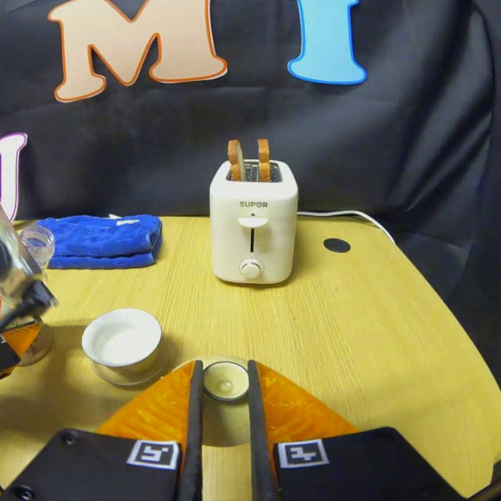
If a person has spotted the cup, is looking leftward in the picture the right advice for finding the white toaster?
no
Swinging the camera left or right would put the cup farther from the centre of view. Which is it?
right
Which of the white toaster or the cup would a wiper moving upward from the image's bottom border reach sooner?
the cup
